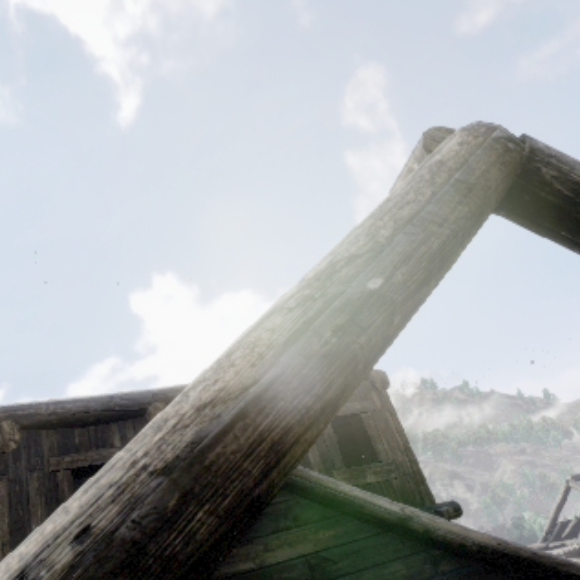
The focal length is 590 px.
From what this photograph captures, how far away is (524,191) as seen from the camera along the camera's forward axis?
3.25m

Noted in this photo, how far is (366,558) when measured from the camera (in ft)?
21.8

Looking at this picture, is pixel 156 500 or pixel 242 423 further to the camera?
pixel 242 423

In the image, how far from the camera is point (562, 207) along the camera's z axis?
10.7 feet

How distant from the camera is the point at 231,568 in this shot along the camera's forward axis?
6.07 metres

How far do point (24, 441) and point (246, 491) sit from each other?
7.85m

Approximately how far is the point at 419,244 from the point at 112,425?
772cm

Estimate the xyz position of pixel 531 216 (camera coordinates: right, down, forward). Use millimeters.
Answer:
(1320, -403, 3337)

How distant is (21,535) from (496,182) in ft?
25.0

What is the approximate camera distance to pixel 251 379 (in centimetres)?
177

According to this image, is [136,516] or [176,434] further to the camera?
[176,434]

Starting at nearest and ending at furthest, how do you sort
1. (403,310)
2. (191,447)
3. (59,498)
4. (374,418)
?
(191,447) → (403,310) → (59,498) → (374,418)

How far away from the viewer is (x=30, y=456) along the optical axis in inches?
323

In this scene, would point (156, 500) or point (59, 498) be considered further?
point (59, 498)

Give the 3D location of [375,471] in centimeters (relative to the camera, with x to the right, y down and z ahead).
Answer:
(146, 316, 1032)

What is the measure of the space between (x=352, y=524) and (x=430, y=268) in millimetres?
5262

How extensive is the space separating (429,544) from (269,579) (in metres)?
2.03

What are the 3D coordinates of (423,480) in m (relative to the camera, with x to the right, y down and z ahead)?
(2.35, 3.41, 10.69)

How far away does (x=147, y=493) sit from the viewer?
1.46 meters

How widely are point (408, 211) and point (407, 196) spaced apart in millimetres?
133

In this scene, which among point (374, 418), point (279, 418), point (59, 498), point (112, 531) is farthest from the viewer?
point (374, 418)

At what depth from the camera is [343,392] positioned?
1.99 metres

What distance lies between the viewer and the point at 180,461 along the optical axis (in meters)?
1.53
